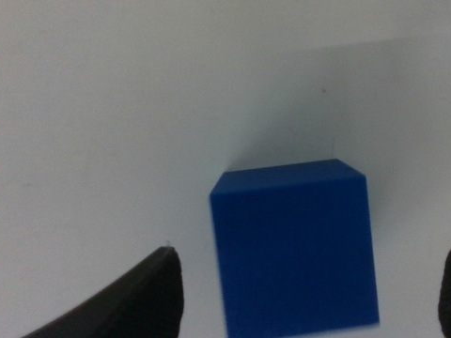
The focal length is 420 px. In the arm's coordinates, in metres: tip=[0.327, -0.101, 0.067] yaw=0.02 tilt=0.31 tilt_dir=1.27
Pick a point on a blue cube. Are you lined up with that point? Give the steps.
Blue cube: at (291, 214)
Spot straight below the gripper: (305, 279)
Gap right in the picture ≈ -0.004 m
Gap up in the picture ≈ 0.019 m
Picture right, in the arm's axes = (cos(yaw), sin(yaw)) = (cos(0.02), sin(0.02)) = (1.000, 0.020)
Picture up, in the arm's axes = (-sin(yaw), cos(yaw)) = (-0.020, 1.000)
Move = gap right × picture right + gap up × picture up = -0.004 × (1.000, 0.020) + 0.019 × (-0.020, 1.000) = (-0.004, 0.019) m
Target = tip + move = (0.327, -0.101) + (-0.004, 0.019) = (0.323, -0.082) m
Distance to move = √((-0.004)² + 0.019²) = 0.019 m
Lined up (within 0.02 m)? 0.019 < 0.02, so yes
